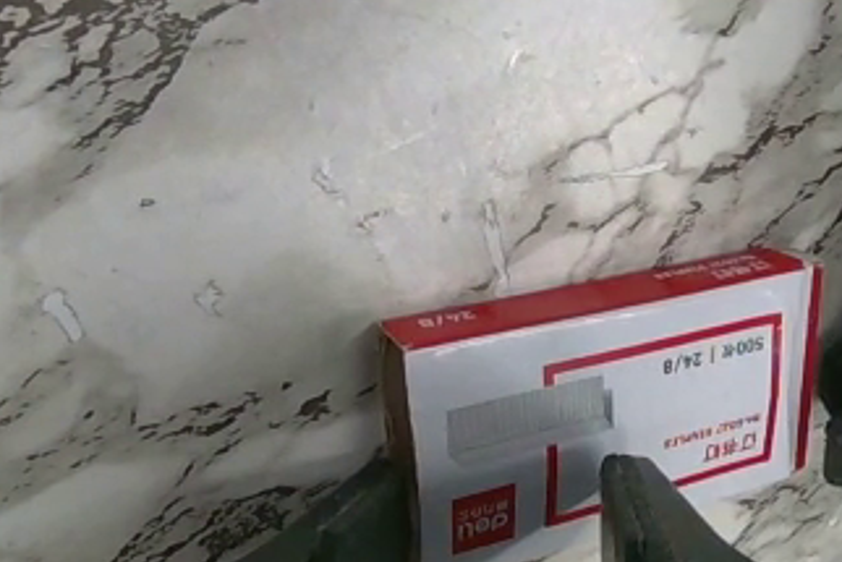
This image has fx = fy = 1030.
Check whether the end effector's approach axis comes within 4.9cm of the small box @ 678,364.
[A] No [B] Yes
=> B
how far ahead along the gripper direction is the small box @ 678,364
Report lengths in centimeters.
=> 1.6cm
